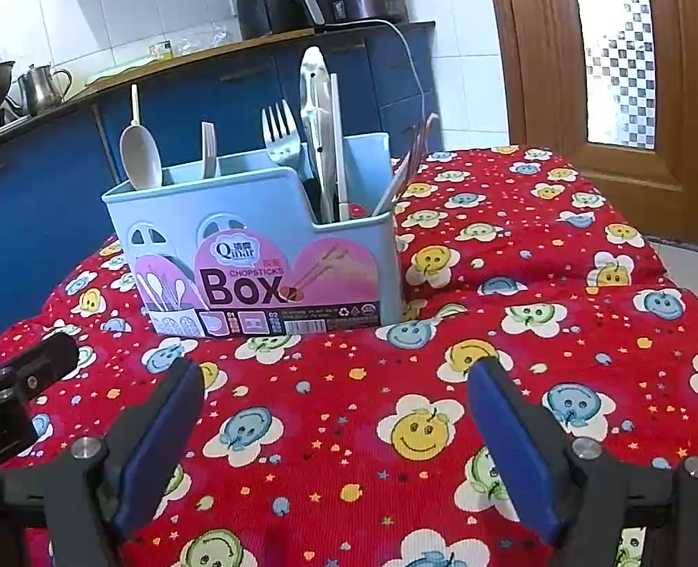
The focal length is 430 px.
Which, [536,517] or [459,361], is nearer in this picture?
[536,517]

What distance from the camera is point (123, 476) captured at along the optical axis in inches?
2.65

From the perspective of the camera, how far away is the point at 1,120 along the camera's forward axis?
2.262ft

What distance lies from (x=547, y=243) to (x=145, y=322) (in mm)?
336

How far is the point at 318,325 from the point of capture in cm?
27.0

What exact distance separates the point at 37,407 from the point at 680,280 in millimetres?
1518

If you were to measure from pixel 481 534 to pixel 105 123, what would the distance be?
2.785ft

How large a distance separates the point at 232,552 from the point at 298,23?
1359mm

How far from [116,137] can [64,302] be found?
0.483m

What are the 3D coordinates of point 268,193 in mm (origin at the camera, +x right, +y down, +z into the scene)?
(-44, -49, 227)

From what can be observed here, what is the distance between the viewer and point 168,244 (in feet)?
0.832

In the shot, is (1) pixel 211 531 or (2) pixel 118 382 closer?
(1) pixel 211 531

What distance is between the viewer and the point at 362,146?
26.7 centimetres

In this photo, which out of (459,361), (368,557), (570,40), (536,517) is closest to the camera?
(536,517)

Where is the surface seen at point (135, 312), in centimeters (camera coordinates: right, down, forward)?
(-19.6, 3.0, 35.7)

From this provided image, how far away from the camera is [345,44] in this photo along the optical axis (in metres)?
1.100

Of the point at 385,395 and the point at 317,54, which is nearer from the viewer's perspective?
the point at 385,395

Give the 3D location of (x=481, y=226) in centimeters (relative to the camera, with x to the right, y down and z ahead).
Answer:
(10.9, -4.5, 33.5)

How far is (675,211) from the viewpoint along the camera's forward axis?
1.148m

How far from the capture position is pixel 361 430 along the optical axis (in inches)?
7.61

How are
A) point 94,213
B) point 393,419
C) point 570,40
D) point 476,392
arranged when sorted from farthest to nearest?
point 570,40
point 94,213
point 393,419
point 476,392

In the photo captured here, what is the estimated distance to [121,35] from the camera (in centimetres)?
103.2

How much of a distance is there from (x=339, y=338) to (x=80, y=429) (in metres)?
0.177
